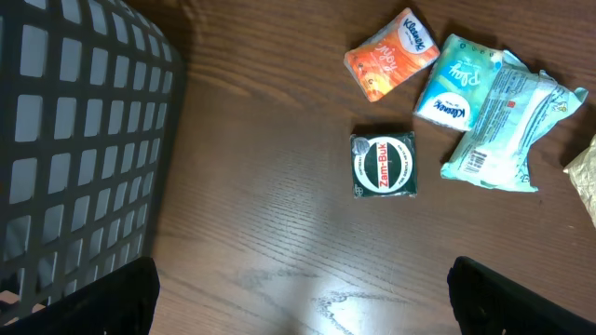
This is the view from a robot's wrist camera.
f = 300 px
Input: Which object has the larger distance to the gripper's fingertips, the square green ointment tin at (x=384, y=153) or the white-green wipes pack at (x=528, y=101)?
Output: the white-green wipes pack
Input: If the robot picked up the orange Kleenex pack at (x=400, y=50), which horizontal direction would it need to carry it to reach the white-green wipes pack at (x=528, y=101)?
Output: right
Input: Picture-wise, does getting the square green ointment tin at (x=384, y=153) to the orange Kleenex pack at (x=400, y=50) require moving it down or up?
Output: up
